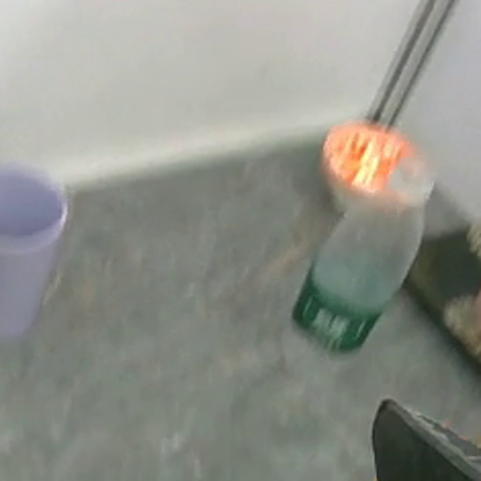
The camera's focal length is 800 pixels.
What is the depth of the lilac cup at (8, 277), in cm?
65.3
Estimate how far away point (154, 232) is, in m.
0.794
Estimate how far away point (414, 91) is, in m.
0.990
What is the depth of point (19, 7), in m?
0.671
